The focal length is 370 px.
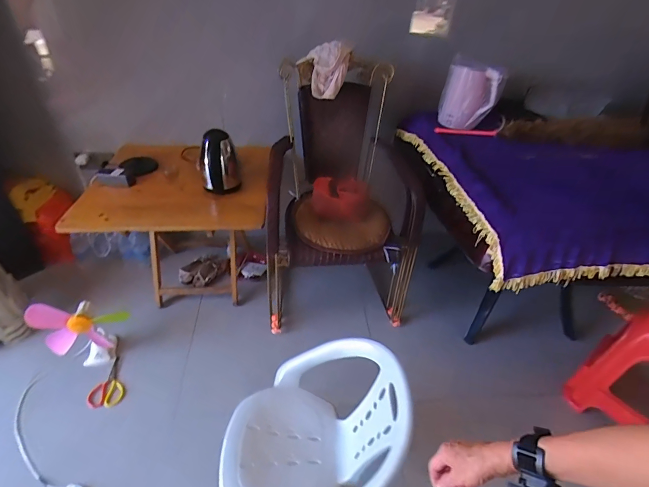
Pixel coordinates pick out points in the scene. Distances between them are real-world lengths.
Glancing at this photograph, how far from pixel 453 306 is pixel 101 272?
170.7cm

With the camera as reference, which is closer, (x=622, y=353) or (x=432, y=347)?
(x=622, y=353)

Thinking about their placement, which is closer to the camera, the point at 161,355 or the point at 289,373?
the point at 289,373

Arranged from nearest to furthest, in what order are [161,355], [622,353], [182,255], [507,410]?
[622,353], [507,410], [161,355], [182,255]

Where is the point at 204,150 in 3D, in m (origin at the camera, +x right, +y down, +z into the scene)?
(-0.455, -0.352, 1.413)

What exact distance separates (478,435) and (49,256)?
6.499 feet

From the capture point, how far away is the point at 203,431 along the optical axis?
53.59 inches

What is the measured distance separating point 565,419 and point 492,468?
112.1 cm

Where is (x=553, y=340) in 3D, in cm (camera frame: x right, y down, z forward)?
(97.8, 41.2, 159.2)

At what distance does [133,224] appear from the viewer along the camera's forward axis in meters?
1.305

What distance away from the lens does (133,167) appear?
1.525 meters

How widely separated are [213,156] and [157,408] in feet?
3.111

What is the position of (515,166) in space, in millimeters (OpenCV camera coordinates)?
(654, -264, 1279)

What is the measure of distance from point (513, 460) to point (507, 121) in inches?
48.97

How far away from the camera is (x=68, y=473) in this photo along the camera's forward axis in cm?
111.3

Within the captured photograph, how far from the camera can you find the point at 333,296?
5.439 feet

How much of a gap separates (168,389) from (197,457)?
0.276 m

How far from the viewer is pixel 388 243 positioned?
1392 millimetres

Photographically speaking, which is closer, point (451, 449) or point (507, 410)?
point (451, 449)

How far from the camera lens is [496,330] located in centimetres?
160.0

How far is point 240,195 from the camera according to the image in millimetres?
1475

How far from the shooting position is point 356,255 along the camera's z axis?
1.357 m

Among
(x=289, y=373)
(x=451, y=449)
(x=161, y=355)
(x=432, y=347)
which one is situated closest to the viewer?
(x=451, y=449)
